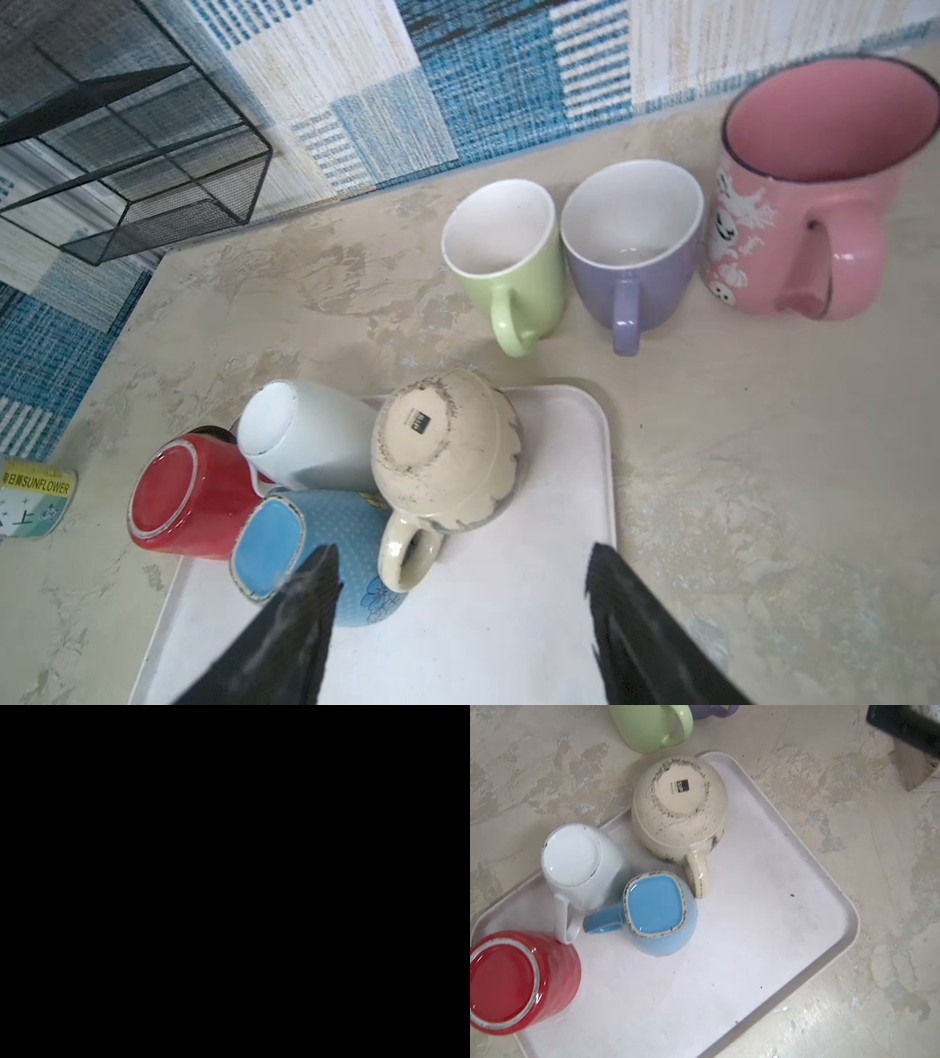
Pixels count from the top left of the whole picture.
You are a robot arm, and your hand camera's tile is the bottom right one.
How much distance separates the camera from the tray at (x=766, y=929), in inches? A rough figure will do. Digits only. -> 13
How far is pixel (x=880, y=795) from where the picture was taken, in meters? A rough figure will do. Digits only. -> 0.37
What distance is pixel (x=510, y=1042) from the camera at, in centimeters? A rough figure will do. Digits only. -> 27
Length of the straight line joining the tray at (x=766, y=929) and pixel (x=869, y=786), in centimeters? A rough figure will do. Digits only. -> 20
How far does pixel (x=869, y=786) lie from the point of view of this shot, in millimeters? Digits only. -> 368
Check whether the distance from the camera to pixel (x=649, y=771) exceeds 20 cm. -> Yep
